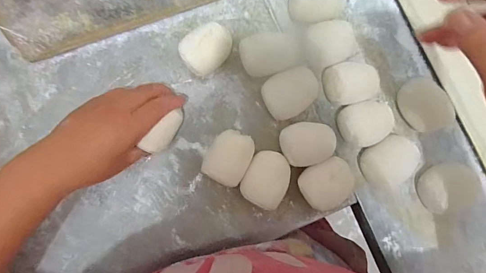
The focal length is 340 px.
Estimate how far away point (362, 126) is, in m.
0.39
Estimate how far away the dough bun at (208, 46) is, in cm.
40.8
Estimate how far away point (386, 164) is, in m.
0.39
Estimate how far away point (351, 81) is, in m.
0.39
